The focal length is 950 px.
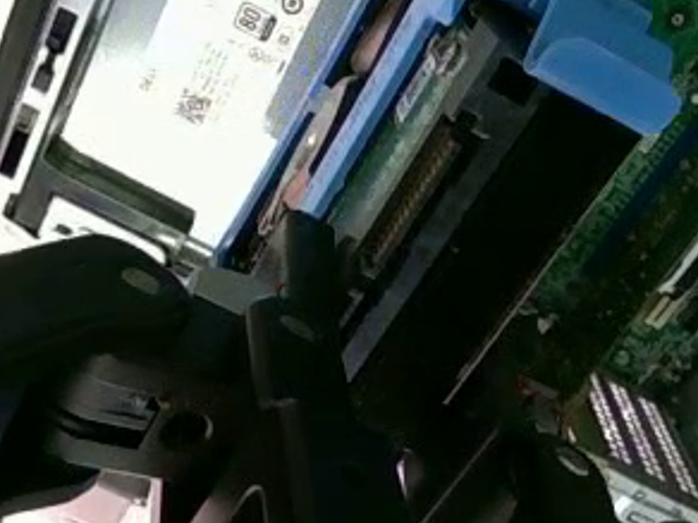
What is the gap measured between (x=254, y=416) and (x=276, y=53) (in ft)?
0.746

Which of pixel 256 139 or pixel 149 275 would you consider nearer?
pixel 149 275

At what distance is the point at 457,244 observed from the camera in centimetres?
13.0

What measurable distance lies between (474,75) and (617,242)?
0.363 m

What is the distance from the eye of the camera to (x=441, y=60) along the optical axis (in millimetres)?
144

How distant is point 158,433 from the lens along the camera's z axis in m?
0.111

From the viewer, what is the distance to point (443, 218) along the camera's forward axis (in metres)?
0.131

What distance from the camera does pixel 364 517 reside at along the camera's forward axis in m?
0.084

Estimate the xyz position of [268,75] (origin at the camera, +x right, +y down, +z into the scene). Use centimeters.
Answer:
(-2.6, -6.0, 31.6)

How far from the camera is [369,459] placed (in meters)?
0.093

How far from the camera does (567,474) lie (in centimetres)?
11.7

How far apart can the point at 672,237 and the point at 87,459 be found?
36.8 centimetres

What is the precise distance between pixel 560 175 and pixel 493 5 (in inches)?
1.11

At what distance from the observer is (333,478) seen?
0.284 ft

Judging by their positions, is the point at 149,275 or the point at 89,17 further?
the point at 89,17

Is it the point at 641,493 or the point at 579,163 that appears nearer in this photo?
the point at 579,163

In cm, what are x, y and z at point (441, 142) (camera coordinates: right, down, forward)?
(1.2, -1.6, 13.3)
